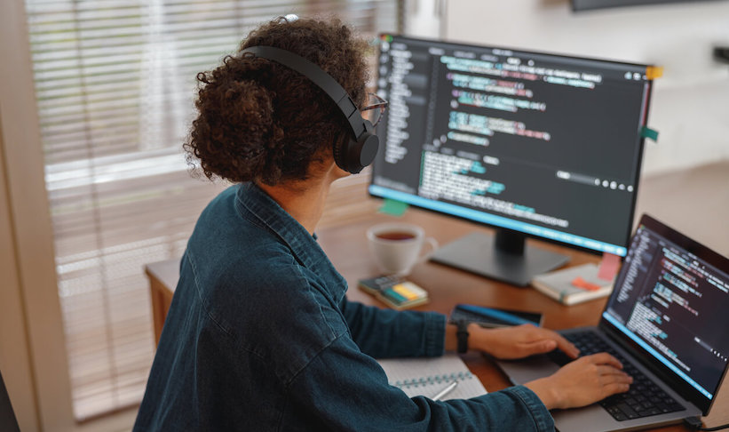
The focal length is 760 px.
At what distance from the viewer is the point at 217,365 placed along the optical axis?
3.05 ft

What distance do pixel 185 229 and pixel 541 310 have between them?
3.45ft

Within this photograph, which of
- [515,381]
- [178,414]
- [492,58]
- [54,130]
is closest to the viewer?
[178,414]

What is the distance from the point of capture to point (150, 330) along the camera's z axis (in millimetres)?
2121

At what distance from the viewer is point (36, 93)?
1763mm

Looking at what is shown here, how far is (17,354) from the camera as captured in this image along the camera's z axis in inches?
73.6

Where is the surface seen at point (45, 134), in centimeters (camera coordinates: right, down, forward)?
(-76, -19, 181)

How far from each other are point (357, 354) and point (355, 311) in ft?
1.29

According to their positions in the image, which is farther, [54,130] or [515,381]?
[54,130]

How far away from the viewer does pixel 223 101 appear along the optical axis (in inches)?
36.6

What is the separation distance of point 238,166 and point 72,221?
3.66 ft

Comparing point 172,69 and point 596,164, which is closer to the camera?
point 596,164

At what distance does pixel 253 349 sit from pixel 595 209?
82cm

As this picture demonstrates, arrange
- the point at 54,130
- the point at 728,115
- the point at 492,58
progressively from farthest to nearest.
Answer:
the point at 728,115
the point at 54,130
the point at 492,58

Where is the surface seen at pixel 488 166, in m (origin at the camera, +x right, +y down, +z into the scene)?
(0.25, -0.10, 1.55)

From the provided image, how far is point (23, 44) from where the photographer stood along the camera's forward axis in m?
1.69

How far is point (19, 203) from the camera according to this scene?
1.78m

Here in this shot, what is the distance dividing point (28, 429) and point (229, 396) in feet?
4.14

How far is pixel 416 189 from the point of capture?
1664 mm

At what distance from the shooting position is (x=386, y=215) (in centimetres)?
199

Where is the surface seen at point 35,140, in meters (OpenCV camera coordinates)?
(-0.76, -0.17, 1.76)

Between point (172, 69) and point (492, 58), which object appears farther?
point (172, 69)

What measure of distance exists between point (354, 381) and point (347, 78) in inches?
15.2
